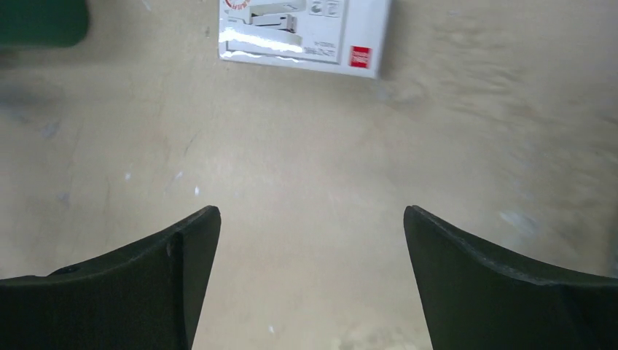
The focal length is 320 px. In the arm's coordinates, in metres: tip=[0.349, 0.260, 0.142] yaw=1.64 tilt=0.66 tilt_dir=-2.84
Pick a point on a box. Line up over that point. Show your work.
Box: pixel (321, 36)
Going straight down, the gripper lands at: (339, 160)
Error right in the picture ~ -0.010 m
Error up in the picture ~ 0.092 m
Picture right, in the arm's axes = (cos(yaw), sin(yaw)) = (cos(1.64), sin(1.64)) = (-0.069, 0.998)
Picture up, in the arm's axes = (-sin(yaw), cos(yaw)) = (-0.998, -0.069)
Move = error right * picture right + error up * picture up = -0.010 * (-0.069, 0.998) + 0.092 * (-0.998, -0.069) = (-0.091, -0.016) m
New position = tip + move = (0.349, 0.260) + (-0.091, -0.016) = (0.258, 0.244) m
Distance to move = sqrt((-0.091)**2 + (-0.016)**2) = 0.092 m
Lined up before moving (within 0.02 m)? 0.092 >= 0.02, so no
